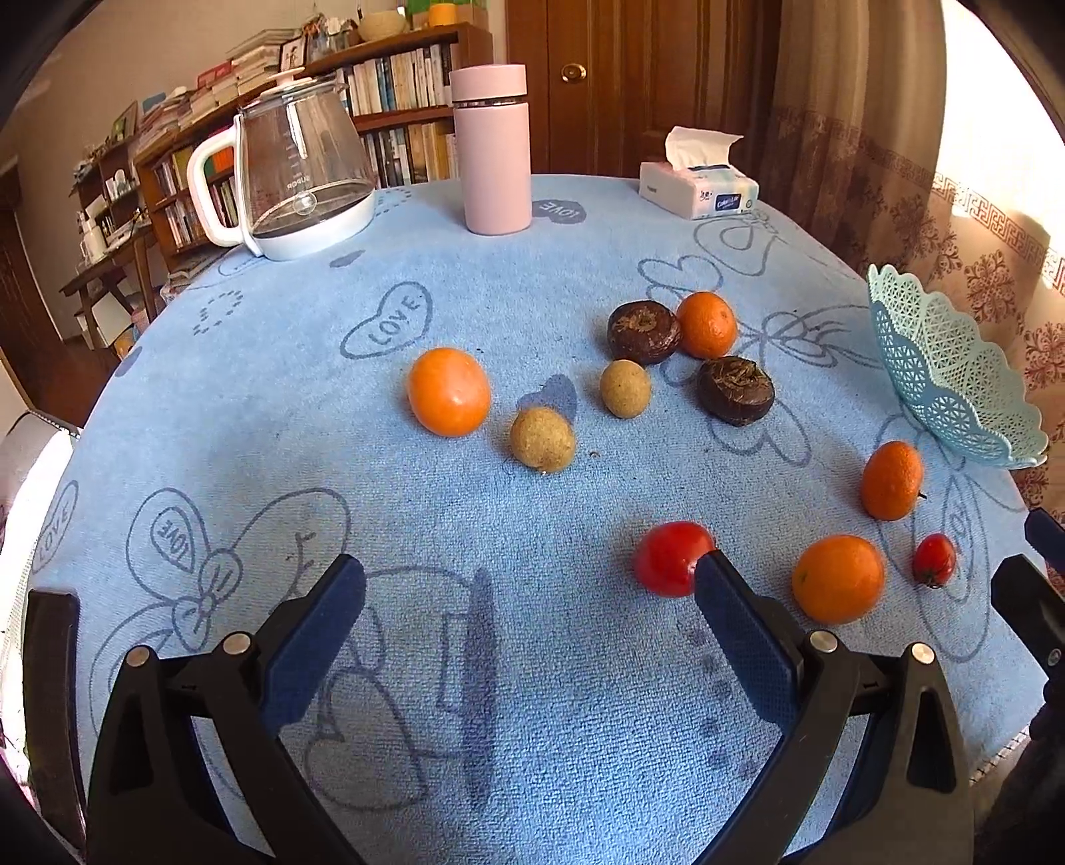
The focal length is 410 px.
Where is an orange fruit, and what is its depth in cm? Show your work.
Position in the image: (448, 391)
Opposite edges: (448, 347), (448, 437)
Apparent span = 437 - 347 = 90 px
Actual span ≈ 4.0 cm
Depth = focal length · actual span / apparent span = 410 · 4.0 / 90 = 18.2 cm
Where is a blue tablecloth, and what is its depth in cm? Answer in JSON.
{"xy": [532, 697], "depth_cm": 11.4}
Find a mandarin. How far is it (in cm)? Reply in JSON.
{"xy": [706, 323], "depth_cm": 20.4}
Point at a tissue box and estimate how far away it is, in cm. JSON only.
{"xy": [698, 188], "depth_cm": 34.5}
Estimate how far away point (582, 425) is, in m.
0.192
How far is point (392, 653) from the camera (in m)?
0.123
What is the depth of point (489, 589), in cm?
14.1
